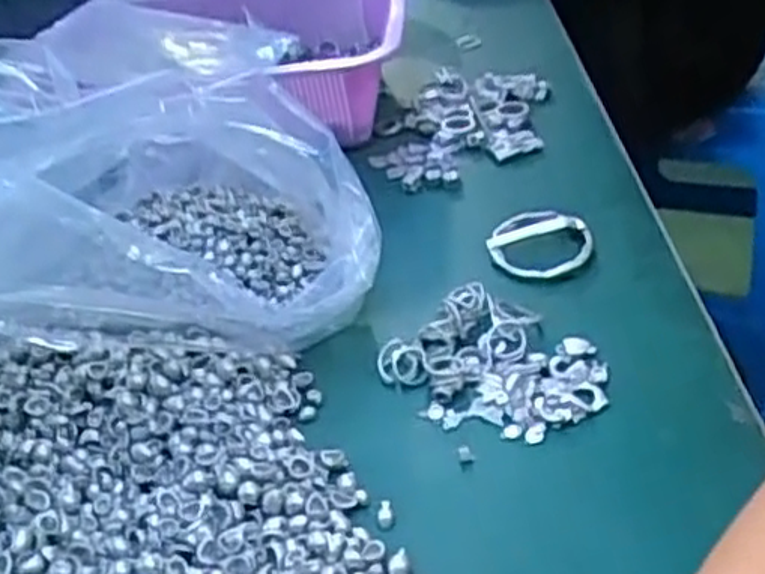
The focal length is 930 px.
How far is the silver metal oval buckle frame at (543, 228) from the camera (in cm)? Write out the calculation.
Endpoints: (485, 244), (593, 244)
Real size ≈ 6.3 cm
Apparent size = 593 − 485 = 108 px
Depth = focal length × real size ÷ apparent size = 930 × 6.3 ÷ 108 = 54.2 cm
